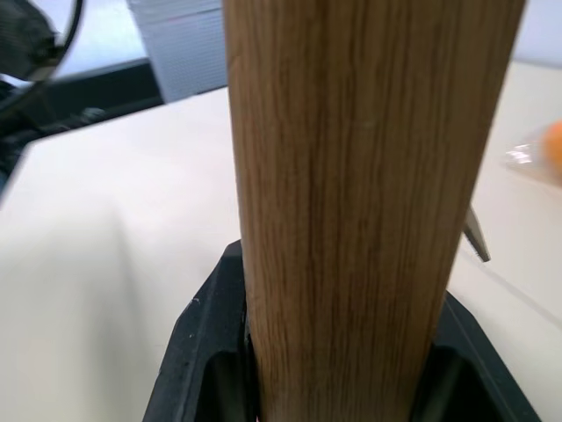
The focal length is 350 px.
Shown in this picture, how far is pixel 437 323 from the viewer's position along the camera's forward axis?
0.058 m

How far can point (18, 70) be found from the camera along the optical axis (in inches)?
6.48

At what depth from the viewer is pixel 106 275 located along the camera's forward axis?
1.025ft

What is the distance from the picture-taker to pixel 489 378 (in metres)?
0.054

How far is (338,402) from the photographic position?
6.1 cm

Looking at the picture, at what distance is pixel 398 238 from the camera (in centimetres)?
5.1

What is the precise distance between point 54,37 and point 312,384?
190 millimetres

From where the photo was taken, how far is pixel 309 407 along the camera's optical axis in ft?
0.202

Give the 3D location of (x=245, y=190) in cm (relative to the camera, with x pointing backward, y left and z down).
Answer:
(-5.2, 0.5, -0.3)

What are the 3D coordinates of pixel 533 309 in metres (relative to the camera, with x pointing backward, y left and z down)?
(-0.221, -0.166, 0.064)

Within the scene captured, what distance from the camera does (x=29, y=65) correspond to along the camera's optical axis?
0.537ft

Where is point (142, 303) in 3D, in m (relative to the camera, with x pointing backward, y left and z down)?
(-0.278, 0.108, 0.075)

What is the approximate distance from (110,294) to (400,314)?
29.1cm

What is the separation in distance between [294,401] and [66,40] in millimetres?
204

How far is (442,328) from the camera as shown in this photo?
0.203 feet

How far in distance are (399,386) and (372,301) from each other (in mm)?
20
